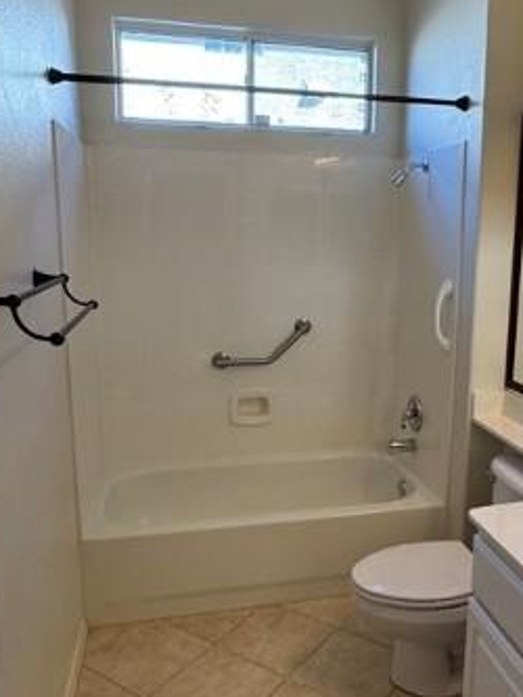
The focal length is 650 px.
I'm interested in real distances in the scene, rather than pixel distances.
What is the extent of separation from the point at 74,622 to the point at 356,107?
2601 mm

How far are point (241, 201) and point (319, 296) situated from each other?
1.97ft

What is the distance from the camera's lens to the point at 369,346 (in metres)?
3.36

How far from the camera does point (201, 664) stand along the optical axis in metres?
2.41

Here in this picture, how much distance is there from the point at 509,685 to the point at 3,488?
4.19 ft

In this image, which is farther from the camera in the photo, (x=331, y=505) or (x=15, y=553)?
(x=331, y=505)

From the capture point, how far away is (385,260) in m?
3.29

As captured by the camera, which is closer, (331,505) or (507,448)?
(507,448)

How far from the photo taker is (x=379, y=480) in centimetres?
325

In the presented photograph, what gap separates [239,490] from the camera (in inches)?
132

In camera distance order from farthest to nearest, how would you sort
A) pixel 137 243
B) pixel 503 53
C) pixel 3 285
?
1. pixel 137 243
2. pixel 503 53
3. pixel 3 285

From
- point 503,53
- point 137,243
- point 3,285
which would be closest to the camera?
point 3,285

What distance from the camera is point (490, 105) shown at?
7.47 feet

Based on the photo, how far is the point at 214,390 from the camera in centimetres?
332

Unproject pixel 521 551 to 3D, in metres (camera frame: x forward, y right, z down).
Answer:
(1.43, 0.61, 0.47)

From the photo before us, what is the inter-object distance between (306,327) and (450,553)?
1415 mm

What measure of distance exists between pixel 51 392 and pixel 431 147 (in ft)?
6.12

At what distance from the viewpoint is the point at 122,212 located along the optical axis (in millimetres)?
3106

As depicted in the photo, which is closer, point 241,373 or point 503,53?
point 503,53

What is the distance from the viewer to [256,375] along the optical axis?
334 cm

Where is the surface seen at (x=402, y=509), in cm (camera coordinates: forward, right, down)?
(272, 62, 69)

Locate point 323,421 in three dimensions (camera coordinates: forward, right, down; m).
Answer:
(3.40, 0.35, 0.39)

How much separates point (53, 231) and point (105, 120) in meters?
1.03
